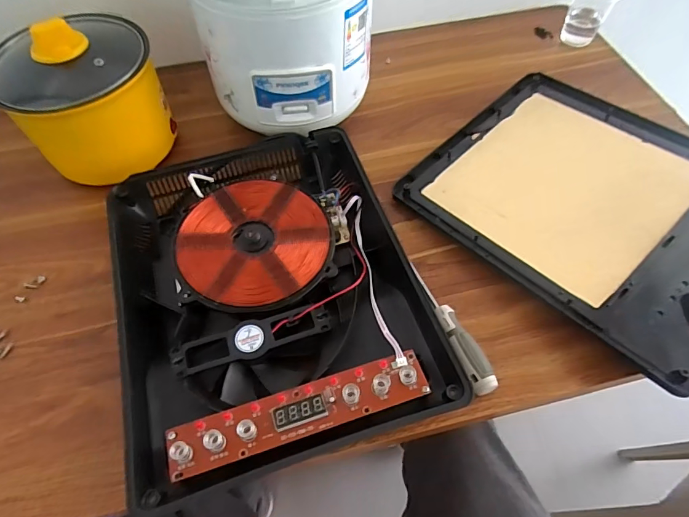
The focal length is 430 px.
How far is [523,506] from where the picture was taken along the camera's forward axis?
49.3 centimetres

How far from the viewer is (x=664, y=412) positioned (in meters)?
0.937

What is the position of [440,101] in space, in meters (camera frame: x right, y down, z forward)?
(0.136, -0.223, 0.623)

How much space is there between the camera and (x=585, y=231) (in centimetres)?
44.9

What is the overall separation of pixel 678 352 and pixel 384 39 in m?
0.651

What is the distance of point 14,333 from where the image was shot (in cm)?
43.7

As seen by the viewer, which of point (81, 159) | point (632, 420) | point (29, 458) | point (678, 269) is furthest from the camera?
point (632, 420)

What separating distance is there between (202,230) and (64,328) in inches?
6.86

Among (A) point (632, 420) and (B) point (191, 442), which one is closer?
(B) point (191, 442)

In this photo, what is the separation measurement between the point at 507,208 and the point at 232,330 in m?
0.318

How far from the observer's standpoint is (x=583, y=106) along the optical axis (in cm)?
55.8

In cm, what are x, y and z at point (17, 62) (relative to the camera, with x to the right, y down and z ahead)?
(-36.2, -21.7, 47.9)

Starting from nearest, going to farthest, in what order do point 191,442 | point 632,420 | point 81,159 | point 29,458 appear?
point 191,442 → point 29,458 → point 81,159 → point 632,420

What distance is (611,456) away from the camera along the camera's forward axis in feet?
3.315

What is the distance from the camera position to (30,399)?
39.8 cm

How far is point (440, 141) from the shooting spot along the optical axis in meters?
0.565

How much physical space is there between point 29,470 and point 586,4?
93.8cm

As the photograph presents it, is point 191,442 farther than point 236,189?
No

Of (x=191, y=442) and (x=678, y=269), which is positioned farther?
(x=678, y=269)

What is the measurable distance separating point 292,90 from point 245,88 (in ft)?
0.180

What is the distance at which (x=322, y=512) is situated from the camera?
3.095 ft

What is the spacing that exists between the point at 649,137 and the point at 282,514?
97.0 cm

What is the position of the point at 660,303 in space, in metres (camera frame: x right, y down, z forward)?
(0.299, 0.043, 0.411)
